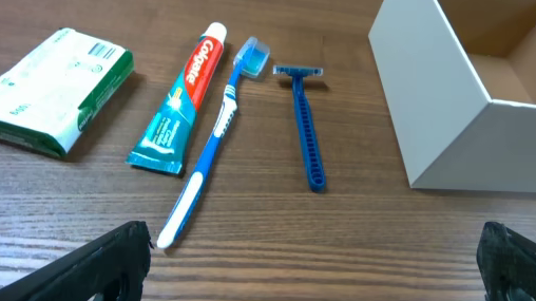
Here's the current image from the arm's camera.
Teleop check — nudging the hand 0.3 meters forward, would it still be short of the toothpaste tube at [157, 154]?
No.

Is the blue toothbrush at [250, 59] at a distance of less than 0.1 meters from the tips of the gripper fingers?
No.

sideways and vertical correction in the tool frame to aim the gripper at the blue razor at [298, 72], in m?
left by 0.016 / down by 0.023

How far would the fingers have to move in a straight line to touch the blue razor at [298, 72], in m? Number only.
0.212

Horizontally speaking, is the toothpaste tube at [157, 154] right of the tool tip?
No.

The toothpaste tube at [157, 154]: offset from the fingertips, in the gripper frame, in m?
left by 0.103 / down by 0.047 / forward by 0.117

